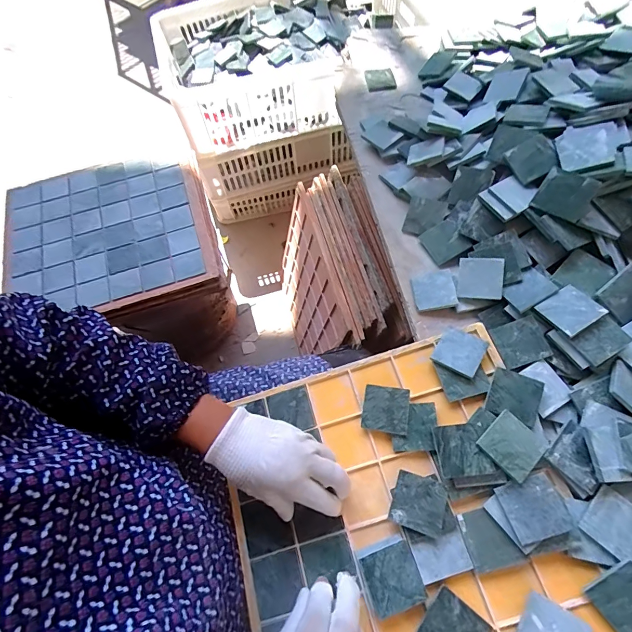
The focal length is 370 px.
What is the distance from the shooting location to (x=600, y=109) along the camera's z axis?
1.417 ft

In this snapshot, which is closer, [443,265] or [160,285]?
[443,265]

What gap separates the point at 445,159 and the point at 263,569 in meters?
0.528

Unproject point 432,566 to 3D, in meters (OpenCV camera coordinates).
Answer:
(0.108, 0.231, 0.341)

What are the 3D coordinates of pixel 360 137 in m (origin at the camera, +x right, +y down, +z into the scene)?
(0.069, -0.272, 0.562)

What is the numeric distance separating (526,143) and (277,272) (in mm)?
679

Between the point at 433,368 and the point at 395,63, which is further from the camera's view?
the point at 395,63

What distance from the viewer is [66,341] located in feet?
1.069

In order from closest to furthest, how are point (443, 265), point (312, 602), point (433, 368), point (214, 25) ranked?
point (312, 602), point (433, 368), point (443, 265), point (214, 25)

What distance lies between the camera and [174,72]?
2.369 feet

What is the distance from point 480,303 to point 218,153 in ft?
1.970

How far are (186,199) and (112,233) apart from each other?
131mm

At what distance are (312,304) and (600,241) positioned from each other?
0.502 meters

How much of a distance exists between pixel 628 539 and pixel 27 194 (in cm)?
88.1

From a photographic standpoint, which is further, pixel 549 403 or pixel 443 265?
pixel 443 265

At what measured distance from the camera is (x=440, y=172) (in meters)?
0.502

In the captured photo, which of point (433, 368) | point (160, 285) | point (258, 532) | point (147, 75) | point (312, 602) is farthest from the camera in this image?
point (147, 75)

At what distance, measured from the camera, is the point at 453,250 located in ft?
1.561

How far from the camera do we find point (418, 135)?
53.1 cm

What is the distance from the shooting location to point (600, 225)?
0.415 m

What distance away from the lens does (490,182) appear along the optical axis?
0.460 m

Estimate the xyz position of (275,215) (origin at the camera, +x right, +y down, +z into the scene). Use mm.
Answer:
(-113, -283, 1037)

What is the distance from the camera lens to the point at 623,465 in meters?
0.335
